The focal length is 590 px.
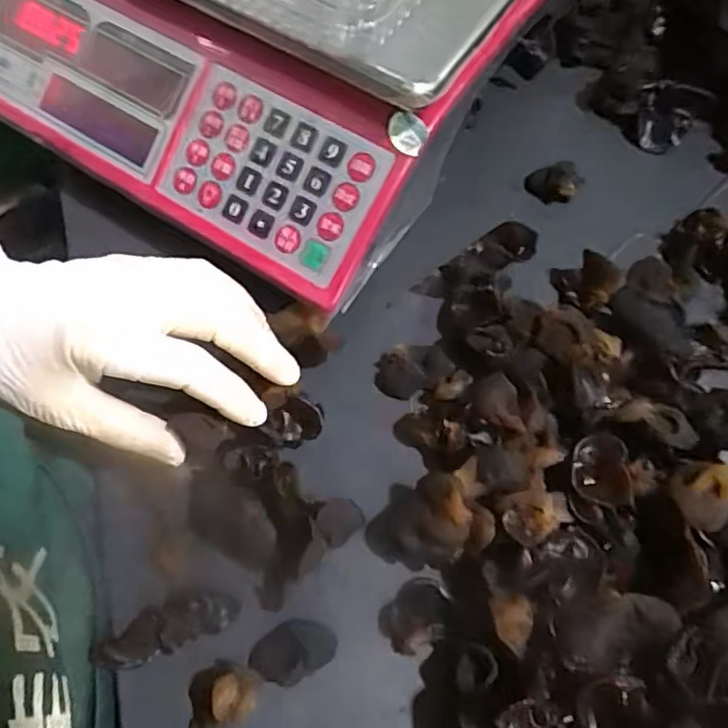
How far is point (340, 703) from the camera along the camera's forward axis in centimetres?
28.1

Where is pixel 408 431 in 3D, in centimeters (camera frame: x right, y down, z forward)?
(2.4, 3.7, 32.1)

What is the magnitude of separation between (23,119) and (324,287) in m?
0.221

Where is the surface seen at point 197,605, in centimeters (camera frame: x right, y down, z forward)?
(-8.1, 11.8, 28.8)

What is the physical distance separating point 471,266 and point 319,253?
8.6 centimetres

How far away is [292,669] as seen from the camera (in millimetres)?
270

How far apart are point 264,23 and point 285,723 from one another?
1.092 feet

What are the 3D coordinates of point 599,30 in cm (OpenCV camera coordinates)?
(15.6, -22.1, 39.0)

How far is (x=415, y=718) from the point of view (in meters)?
0.276

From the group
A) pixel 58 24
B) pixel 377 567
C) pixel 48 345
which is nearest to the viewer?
pixel 48 345

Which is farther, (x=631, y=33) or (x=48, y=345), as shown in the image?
(x=631, y=33)

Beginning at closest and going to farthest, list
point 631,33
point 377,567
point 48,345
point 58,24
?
point 48,345, point 377,567, point 58,24, point 631,33

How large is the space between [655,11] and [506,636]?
1.273 feet

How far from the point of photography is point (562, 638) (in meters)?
0.241

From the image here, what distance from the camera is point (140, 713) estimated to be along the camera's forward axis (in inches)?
10.88

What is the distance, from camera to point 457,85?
288mm

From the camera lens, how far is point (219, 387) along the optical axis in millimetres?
258

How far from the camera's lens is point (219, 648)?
0.289 metres

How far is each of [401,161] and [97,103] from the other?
19.2cm

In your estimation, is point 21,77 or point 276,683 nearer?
point 276,683

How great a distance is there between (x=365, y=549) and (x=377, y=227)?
0.165 metres

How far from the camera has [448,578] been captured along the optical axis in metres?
0.295
